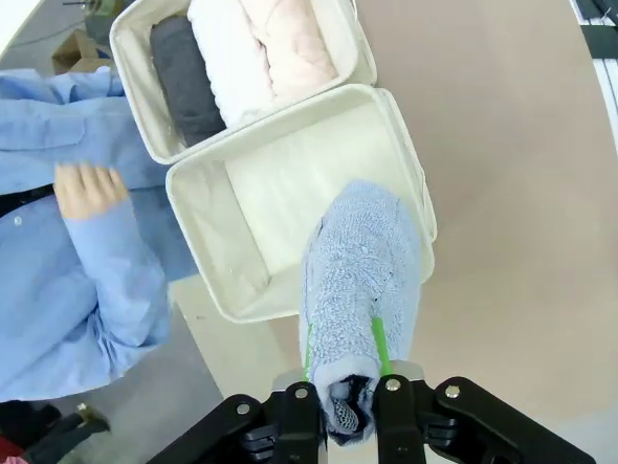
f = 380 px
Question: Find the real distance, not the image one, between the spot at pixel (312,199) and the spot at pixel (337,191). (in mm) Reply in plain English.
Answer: From the spot at pixel (312,199) to the spot at pixel (337,191) it is 39 mm.

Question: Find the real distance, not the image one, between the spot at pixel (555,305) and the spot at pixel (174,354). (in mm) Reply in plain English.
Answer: From the spot at pixel (555,305) to the spot at pixel (174,354) it is 2010 mm.

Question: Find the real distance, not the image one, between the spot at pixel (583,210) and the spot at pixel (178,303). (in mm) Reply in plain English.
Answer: From the spot at pixel (583,210) to the spot at pixel (178,303) it is 1824 mm.

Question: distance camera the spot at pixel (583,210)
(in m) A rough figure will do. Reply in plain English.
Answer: From where the picture was taken, the spot at pixel (583,210) is about 0.43 m away.

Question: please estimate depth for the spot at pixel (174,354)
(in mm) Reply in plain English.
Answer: From where the picture was taken, the spot at pixel (174,354) is about 2017 mm away.

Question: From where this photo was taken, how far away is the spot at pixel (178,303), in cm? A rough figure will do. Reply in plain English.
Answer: Looking through the camera, the spot at pixel (178,303) is about 186 cm away.

